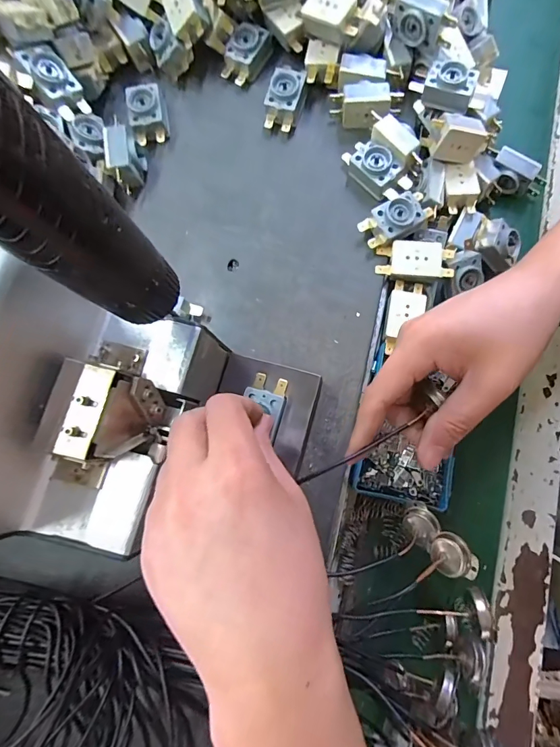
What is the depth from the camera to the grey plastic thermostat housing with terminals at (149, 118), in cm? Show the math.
Opposite edges: (142, 84), (151, 143)
Real span parallel to the image plane: about 4.9 cm
Span in pixels = sqrt((151 - 142)^2 + (143 - 84)^2) = 60 px
Focal length: about 400 px
Depth = focal length * real span / span in pixels = 400 * 4.9 / 60 = 32.7 cm
